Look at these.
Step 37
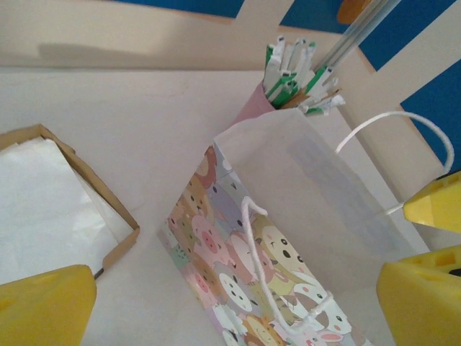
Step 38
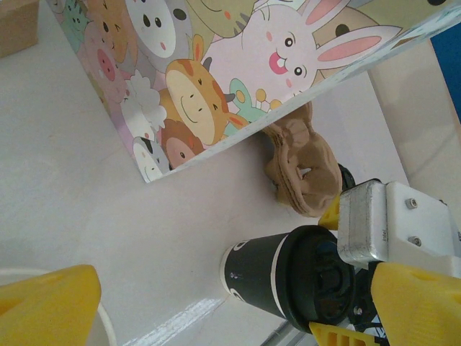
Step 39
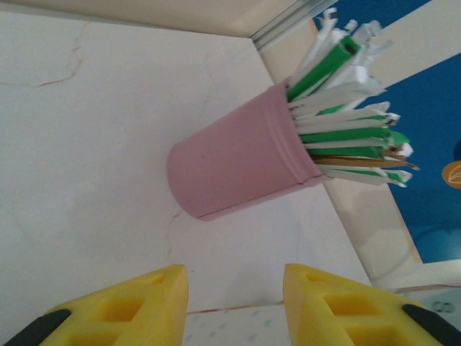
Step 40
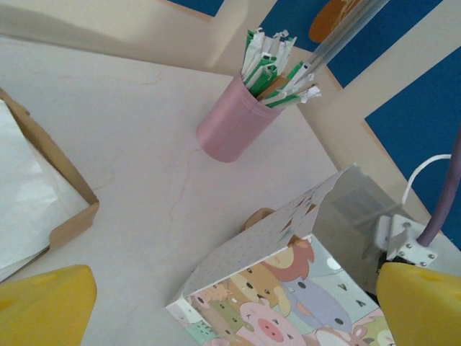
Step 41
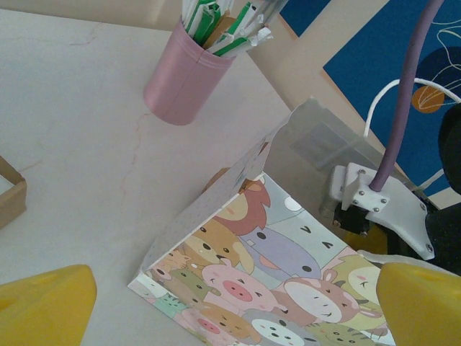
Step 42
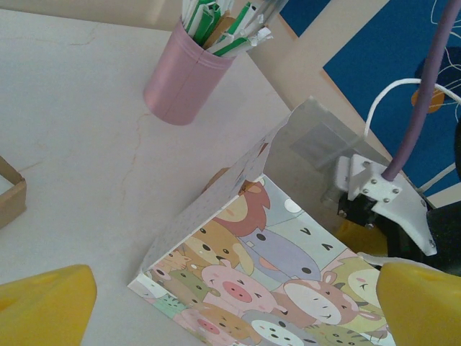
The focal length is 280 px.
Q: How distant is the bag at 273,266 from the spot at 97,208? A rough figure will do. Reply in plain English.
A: A straight line from the spot at 97,208 to the bag at 273,266 would be 10 inches long.
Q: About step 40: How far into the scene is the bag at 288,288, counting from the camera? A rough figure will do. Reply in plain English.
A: The camera sees the bag at 288,288 at a depth of 8 inches.
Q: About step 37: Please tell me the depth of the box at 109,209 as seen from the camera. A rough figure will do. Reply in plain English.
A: Looking through the camera, the box at 109,209 is about 16 inches away.
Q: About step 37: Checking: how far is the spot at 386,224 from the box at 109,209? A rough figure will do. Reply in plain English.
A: The 3D distance between the spot at 386,224 and the box at 109,209 comes to 14 inches.
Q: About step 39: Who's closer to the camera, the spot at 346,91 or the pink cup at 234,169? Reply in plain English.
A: Of the two, the spot at 346,91 and the pink cup at 234,169, the one nearest the camera is the spot at 346,91.
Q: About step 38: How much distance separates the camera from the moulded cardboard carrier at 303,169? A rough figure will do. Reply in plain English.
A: The distance from the camera to the moulded cardboard carrier at 303,169 is 16 inches.
